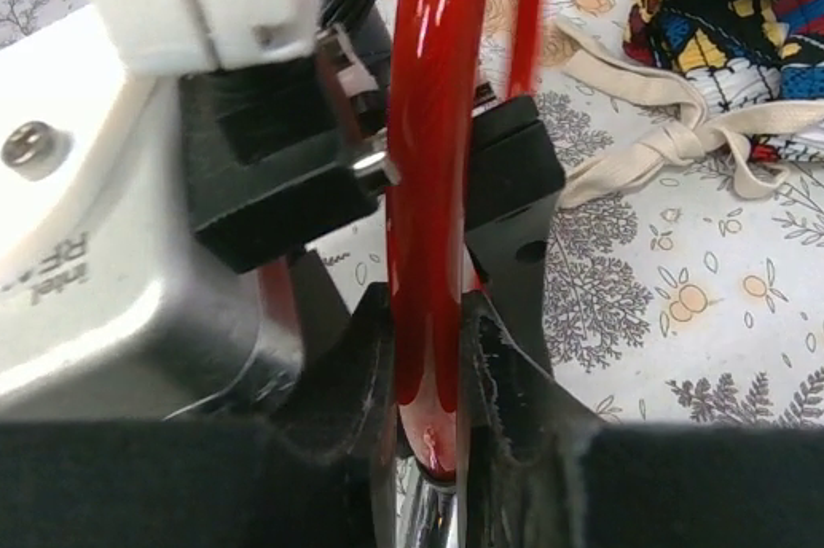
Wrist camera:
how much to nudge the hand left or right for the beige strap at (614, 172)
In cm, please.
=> 7.0 cm right.
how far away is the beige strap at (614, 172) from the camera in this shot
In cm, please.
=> 26.6 cm.
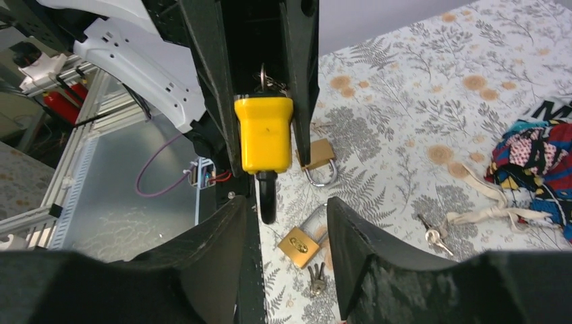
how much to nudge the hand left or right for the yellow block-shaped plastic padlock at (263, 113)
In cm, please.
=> 1.1 cm left.
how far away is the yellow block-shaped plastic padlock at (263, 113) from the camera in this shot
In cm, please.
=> 13.3 cm.
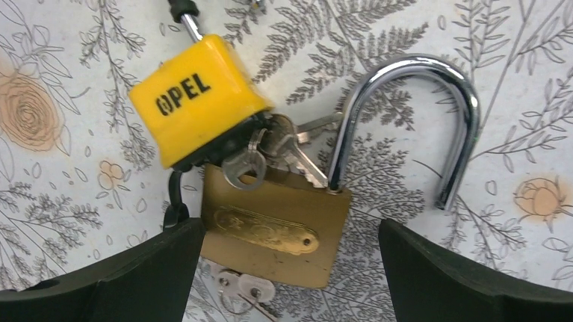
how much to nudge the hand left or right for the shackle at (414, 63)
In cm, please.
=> 4.8 cm right.
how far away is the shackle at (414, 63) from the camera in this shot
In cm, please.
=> 12.3 cm.
